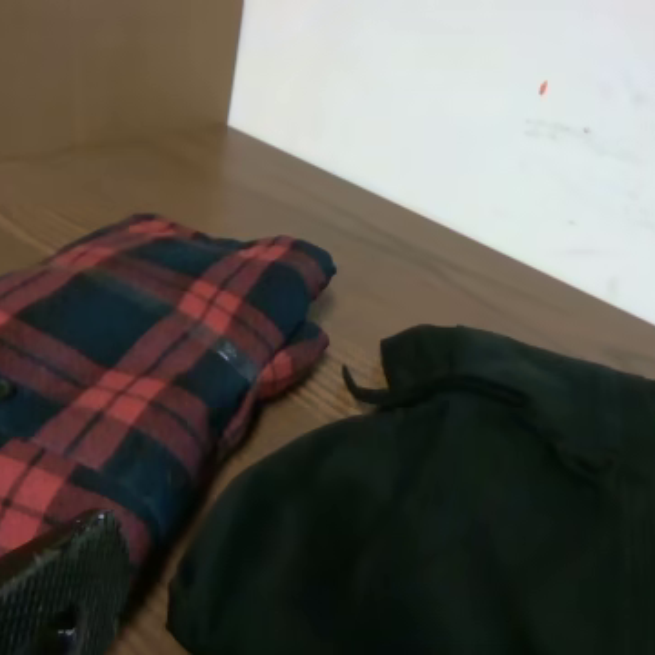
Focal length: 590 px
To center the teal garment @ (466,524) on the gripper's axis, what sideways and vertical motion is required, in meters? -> 0.031 m to the right, 0.113 m down
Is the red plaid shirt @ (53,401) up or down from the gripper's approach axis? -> down
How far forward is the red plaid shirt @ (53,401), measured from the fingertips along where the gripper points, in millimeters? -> 130 mm
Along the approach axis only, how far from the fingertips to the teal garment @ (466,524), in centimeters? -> 11.8 cm
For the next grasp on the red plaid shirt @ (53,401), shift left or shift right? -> left
